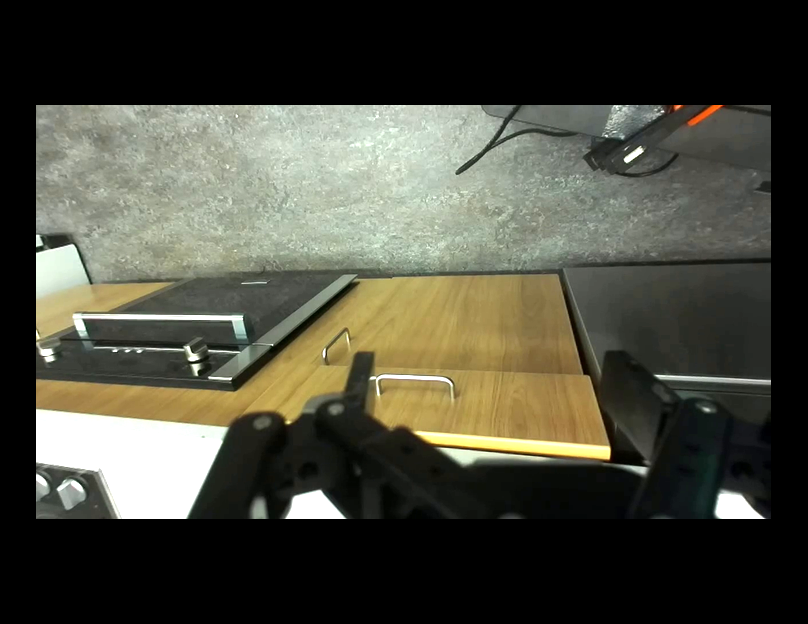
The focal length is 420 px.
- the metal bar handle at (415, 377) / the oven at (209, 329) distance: 20.0 in
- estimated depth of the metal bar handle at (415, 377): 22.2 in
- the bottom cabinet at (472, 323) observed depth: 33.8 in
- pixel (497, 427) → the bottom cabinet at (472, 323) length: 15.2 in
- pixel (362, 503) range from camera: 4.0 in
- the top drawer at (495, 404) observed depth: 21.0 in
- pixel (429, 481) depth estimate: 3.2 in
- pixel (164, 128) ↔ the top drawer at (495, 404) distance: 55.8 in
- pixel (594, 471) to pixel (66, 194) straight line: 80.0 in
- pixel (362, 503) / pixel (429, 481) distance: 1.0 in
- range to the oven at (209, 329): 33.7 in
